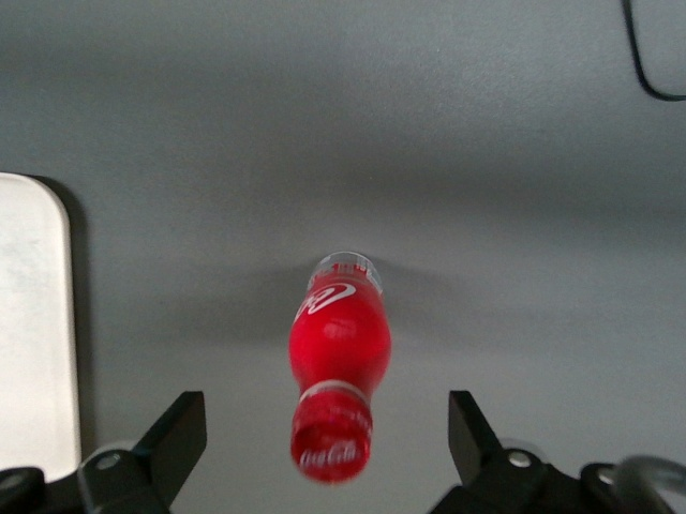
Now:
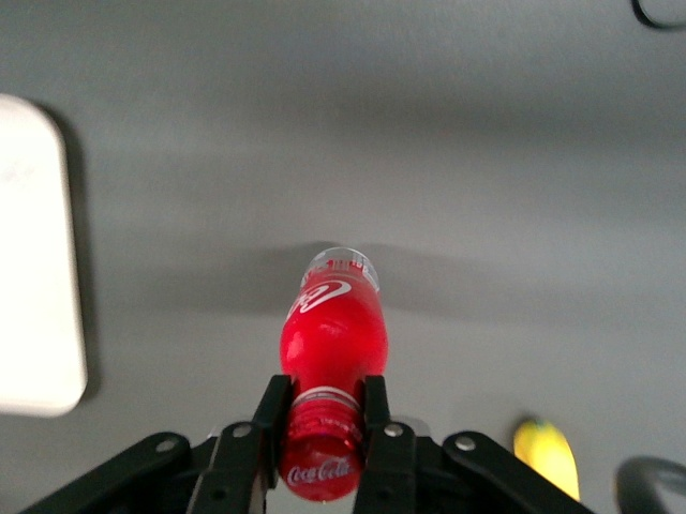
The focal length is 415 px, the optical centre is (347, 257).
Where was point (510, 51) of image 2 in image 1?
[520, 123]
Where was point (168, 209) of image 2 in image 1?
[172, 282]
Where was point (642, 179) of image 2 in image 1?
[659, 245]
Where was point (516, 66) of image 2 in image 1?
[525, 137]
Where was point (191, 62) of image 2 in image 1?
[198, 137]
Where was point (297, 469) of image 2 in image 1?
moved
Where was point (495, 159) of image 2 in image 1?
[508, 228]
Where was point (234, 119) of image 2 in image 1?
[241, 192]
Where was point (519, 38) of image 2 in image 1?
[528, 110]
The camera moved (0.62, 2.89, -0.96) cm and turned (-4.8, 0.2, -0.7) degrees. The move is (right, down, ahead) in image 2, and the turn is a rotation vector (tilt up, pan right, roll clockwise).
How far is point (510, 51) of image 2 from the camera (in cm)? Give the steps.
Match in image 1: (520, 123)
Lens distortion: small
Without the rotation = (520, 123) rotated by (4.8, -0.2, 0.7) degrees = (526, 86)
Shift in y = 86 - 51 = 35 px
Pixels from centre = 86 - 257 = -171 px
Depth = (focal length * move down - pixels from centre * move ahead) / shift = (415 * 2.89 - (-171) * (-0.96)) / 35 = (1199.35 - 164.16) / 35 = 1035.19 / 35 = 29.6 cm
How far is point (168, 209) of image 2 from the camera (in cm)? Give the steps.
Match in image 1: (172, 282)
Lens distortion: small
Without the rotation = (172, 282) rotated by (4.8, -0.2, 0.7) degrees = (170, 245)
Shift in y = 245 - 209 = 36 px
Pixels from centre = 245 - 257 = -12 px
Depth = (focal length * move down - pixels from centre * move ahead) / shift = (415 * 2.89 - (-12) * (-0.96)) / 36 = (1199.35 - 11.52) / 36 = 1187.83 / 36 = 33.0 cm
